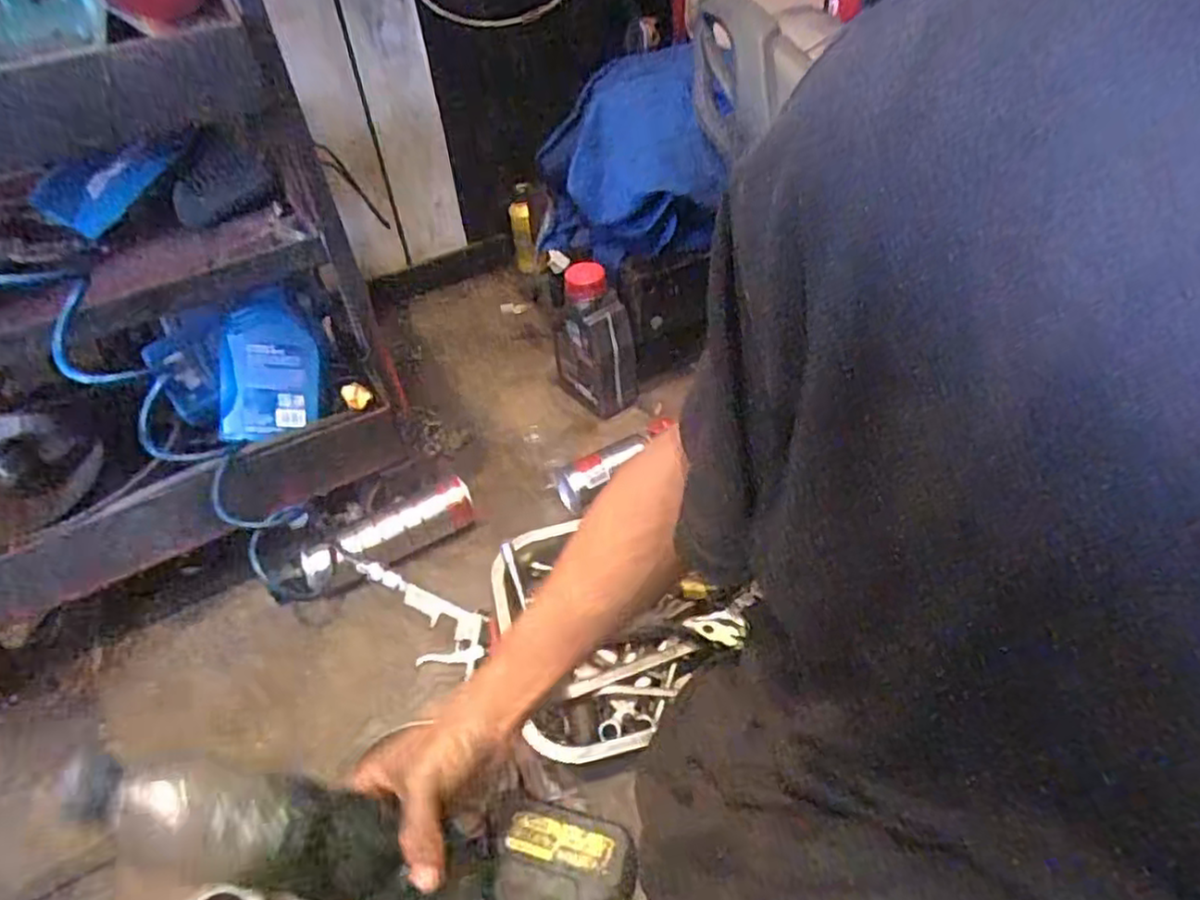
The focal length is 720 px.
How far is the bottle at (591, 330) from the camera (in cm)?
101.0
